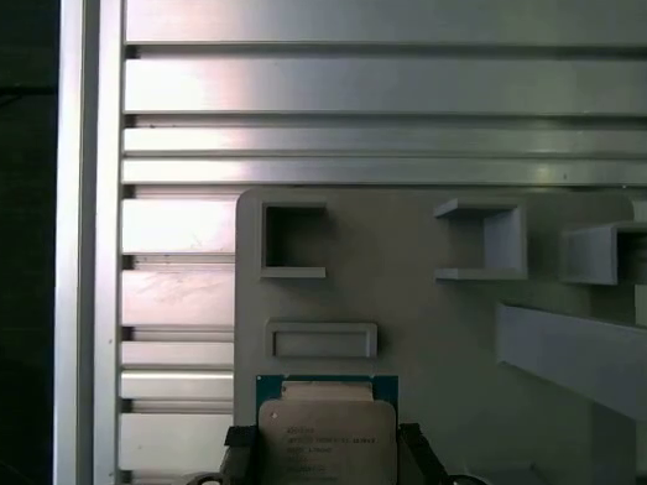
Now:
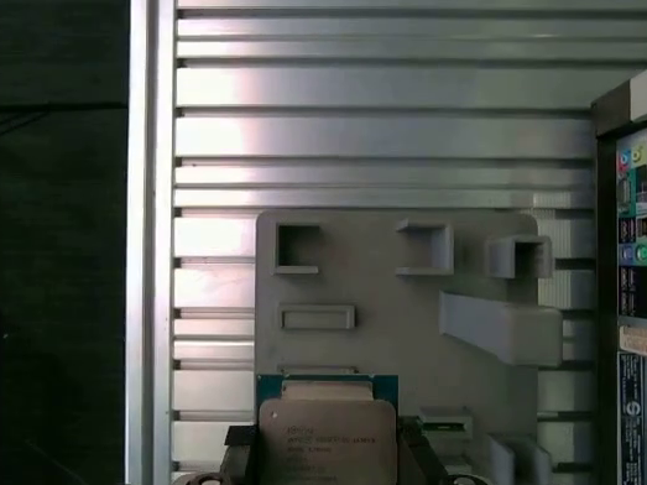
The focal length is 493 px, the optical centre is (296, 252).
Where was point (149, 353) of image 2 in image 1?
[86, 387]
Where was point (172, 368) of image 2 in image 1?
[119, 410]
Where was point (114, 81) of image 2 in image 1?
hidden
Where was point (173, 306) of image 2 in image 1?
[121, 323]
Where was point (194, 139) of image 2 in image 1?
[151, 88]
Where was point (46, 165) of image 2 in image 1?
[21, 155]
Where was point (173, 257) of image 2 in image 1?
[121, 255]
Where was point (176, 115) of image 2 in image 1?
[125, 56]
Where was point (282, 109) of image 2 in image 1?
[275, 47]
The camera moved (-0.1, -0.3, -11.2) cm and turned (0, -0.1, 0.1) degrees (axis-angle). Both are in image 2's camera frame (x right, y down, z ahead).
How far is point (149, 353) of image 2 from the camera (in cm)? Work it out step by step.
Match in image 1: (86, 387)
Lens distortion: small
Without the rotation = (86, 387) rotated by (0, 0.1, -0.1) degrees = (87, 387)
Disparity in x = 87 - 149 = -62 px
Pixels from centre = 87 - 296 = -209 px
Depth = (focal length * move right - pixels from centre * move ahead) / disparity = (493 * (-0.1) - (-209) * (-11.2)) / (-62) = (-49.3 - 2340.8) / (-62) = -2390.1 / (-62) = 38.5 cm
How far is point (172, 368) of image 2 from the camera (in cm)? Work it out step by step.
Match in image 1: (119, 410)
Lens distortion: small
Without the rotation = (119, 410) rotated by (0, 0.1, -0.1) degrees = (120, 410)
Disparity in x = 120 - 172 = -52 px
Pixels from centre = 120 - 296 = -176 px
Depth = (focal length * move right - pixels from centre * move ahead) / disparity = (493 * (-0.1) - (-176) * (-11.2)) / (-52) = (-49.3 - 1971.2) / (-52) = -2020.5 / (-52) = 38.9 cm
